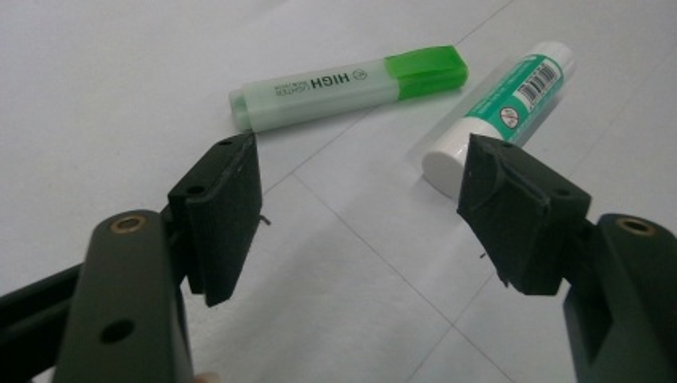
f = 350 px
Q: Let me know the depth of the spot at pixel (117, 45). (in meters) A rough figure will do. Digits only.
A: 0.20
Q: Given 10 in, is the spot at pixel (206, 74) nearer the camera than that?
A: yes
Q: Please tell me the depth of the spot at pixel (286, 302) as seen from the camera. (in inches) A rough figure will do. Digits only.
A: 5
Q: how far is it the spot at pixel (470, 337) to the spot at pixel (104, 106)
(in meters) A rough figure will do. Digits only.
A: 0.20
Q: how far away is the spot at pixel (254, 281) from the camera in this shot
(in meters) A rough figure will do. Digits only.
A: 0.14
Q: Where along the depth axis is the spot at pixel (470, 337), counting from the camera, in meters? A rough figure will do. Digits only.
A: 0.13
